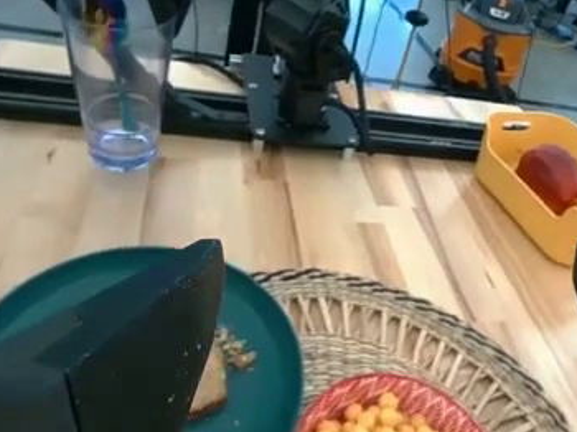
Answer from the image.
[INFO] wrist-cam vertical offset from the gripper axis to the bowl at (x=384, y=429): Down: 0.19 meters.
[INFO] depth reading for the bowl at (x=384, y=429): 0.30 meters.
